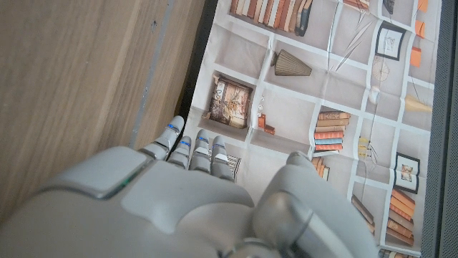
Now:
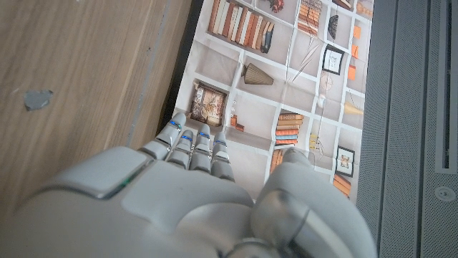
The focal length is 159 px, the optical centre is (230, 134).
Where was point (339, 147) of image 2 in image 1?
[399, 155]
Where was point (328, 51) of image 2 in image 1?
[383, 30]
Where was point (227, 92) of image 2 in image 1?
[253, 87]
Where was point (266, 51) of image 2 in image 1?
[302, 34]
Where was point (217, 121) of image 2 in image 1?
[241, 122]
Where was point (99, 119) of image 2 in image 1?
[63, 127]
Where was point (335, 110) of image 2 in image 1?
[393, 107]
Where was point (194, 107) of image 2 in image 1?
[213, 105]
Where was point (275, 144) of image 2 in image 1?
[314, 150]
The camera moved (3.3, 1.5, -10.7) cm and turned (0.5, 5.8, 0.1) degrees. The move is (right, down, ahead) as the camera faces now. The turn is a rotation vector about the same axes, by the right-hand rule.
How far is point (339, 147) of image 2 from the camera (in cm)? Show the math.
In image 1: (399, 155)
Lens distortion: small
Corrected for the turn = (399, 155) rotated by (-0.5, -5.8, -0.1) degrees = (368, 154)
Shift in x = 368 - 339 = 29 px
Pixels from centre = 368 - 230 = 138 px
Depth = (focal length * move right - pixels from centre * move ahead) / shift = (159 * 3.3 - 138 * (-10.7)) / 29 = (524.7 - (-1476.6)) / 29 = 2001.3 / 29 = 69.0 cm
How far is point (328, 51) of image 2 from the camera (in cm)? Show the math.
In image 1: (383, 30)
Lens distortion: small, but non-square pixels can throw off triangulation
Depth: about 71.9 cm
